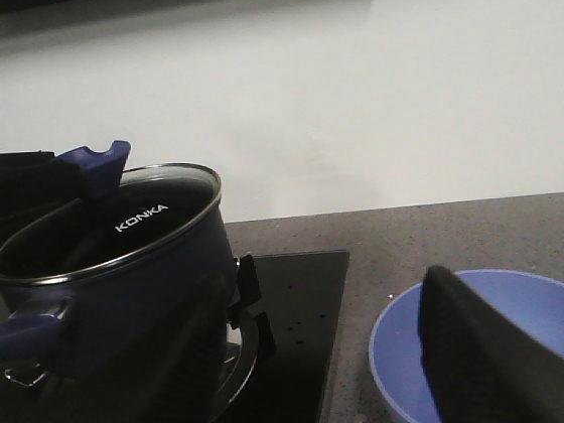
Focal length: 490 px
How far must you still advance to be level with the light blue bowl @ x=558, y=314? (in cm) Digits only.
17.8
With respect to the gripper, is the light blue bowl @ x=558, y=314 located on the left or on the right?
right
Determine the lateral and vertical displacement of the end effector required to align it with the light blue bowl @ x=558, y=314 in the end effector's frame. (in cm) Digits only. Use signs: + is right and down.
[15.8, 13.7]
